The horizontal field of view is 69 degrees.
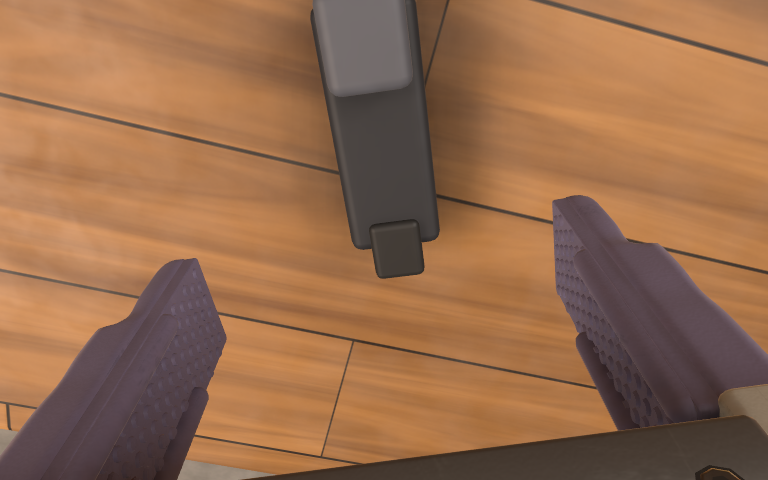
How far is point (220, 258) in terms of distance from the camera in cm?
36.3

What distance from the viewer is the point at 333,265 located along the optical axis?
0.366 m

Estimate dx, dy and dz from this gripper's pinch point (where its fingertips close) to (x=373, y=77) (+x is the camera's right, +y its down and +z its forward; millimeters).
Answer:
(-3, -78, 84)

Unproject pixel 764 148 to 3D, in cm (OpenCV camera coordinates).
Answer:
(22.7, -5.4, 33.1)

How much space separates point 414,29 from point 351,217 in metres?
0.101

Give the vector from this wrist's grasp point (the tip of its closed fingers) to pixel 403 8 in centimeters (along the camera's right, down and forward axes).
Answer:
(0.9, -10.4, 7.4)

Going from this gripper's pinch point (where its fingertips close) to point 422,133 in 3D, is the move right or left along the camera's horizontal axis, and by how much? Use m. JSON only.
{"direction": "right", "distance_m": 0.021}

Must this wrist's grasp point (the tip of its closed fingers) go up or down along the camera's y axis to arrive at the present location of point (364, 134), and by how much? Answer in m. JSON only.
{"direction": "up", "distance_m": 0.062}

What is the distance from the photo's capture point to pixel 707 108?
32.0 centimetres

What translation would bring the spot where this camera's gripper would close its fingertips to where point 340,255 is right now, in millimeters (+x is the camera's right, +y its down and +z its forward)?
(-27, 1, 209)

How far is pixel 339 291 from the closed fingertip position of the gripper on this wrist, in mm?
225

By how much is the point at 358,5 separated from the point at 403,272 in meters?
0.145

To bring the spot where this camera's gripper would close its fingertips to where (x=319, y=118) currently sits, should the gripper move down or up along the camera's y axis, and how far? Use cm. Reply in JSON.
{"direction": "up", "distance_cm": 7.9}

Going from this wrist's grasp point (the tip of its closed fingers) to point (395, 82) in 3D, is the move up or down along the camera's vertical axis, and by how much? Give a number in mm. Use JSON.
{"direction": "up", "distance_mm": 77}

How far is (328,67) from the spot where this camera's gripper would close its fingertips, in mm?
119

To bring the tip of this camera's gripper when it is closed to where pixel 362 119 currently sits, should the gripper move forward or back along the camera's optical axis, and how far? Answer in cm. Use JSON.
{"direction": "forward", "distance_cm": 12.3}

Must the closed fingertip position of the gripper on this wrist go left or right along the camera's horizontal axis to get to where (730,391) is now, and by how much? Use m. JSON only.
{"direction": "right", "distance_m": 0.049}

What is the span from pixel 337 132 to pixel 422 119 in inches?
1.70

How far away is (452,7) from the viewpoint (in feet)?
0.966

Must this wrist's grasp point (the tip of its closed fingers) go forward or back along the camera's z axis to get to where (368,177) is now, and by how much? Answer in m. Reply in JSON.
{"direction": "forward", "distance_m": 0.137}
